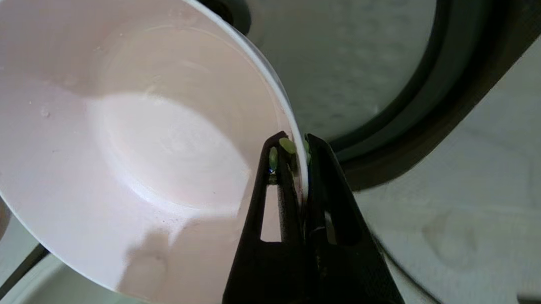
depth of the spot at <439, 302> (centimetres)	38.2
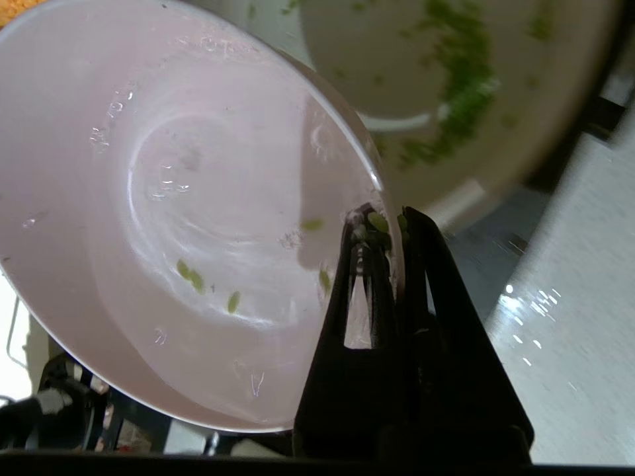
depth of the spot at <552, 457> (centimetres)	35.3
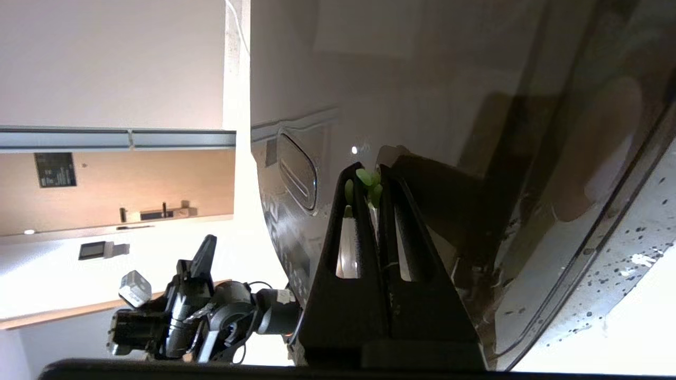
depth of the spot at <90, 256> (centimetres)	253.8
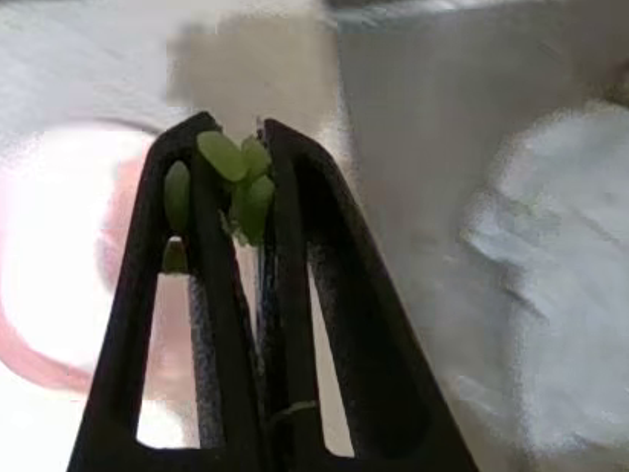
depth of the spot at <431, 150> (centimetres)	70.8
